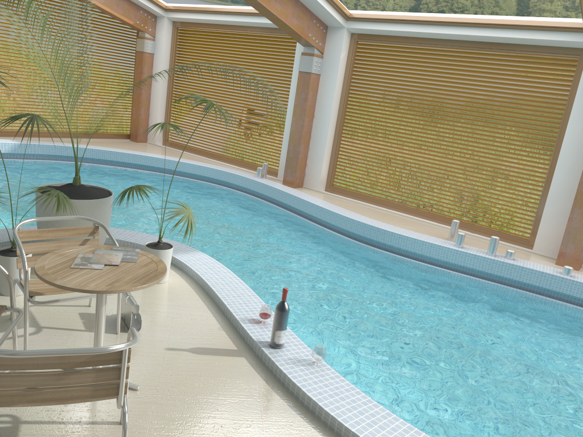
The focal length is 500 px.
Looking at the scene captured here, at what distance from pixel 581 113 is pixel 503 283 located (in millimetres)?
2650

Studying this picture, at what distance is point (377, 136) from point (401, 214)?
5.36 feet

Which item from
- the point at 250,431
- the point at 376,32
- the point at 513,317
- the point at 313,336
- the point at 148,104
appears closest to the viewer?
the point at 250,431

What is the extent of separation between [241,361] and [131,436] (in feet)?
3.27

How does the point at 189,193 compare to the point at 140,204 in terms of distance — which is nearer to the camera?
the point at 140,204

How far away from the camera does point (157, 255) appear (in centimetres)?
440

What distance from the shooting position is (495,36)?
7635mm

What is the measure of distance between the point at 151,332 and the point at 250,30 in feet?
28.1

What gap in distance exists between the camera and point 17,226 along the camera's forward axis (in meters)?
3.31

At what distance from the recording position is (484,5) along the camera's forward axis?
15064 mm

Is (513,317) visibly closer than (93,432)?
No

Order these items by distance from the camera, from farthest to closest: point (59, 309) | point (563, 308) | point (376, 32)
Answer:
1. point (376, 32)
2. point (563, 308)
3. point (59, 309)

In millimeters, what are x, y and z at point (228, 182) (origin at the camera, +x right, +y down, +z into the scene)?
(-1279, -735, 10262)

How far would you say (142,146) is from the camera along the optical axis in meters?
12.2

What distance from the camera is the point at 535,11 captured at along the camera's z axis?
14756 millimetres

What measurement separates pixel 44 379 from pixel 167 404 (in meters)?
0.97

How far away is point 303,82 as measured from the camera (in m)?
9.44

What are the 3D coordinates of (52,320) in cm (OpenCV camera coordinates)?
(-170, 73, 360)

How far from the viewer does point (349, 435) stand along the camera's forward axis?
2785 mm

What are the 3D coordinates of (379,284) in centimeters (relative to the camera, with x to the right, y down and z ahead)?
(106, 79, 608)

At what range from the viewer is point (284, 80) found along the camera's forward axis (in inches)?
419

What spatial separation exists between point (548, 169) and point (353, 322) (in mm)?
4564

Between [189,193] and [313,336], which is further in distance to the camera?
[189,193]
